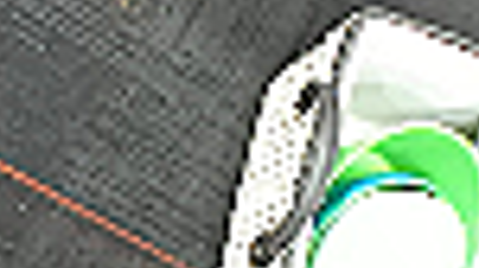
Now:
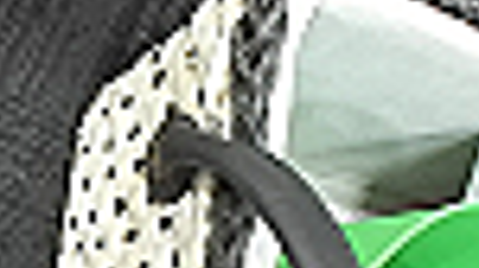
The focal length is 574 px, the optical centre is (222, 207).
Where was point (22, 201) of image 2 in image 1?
[236, 135]
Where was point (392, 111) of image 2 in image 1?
[434, 99]
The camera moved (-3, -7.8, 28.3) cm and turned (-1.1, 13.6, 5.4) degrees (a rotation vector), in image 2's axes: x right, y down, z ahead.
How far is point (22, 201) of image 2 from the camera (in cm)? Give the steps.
Same point in image 1: (236, 135)
Lens distortion: small
Corrected for the turn = (236, 135) rotated by (1.1, -13.6, -5.4) degrees = (90, 127)
Shift in y = 127 - 201 = -74 px
Pixels from centre = 127 - 207 = -80 px
Depth = (focal length * move down - pixels from centre * move ahead) / shift = (574 * (-7.8) - (-80) * 28.3) / (-74) = (-4477.2 - (-2264)) / (-74) = -2213.2 / (-74) = 29.9 cm
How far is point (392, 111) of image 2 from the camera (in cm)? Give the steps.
Same point in image 1: (434, 99)
Lens distortion: small
Corrected for the turn = (434, 99) rotated by (1.1, -13.6, -5.4) degrees = (279, 81)
Shift in x = 279 - 392 = -113 px
Pixels from centre = 279 - 222 = 57 px
Depth = (focal length * move right - pixels from centre * move ahead) / shift = (574 * (-3) - 57 * 28.3) / (-113) = (-1722 - 1613.1) / (-113) = -3335.1 / (-113) = 29.5 cm
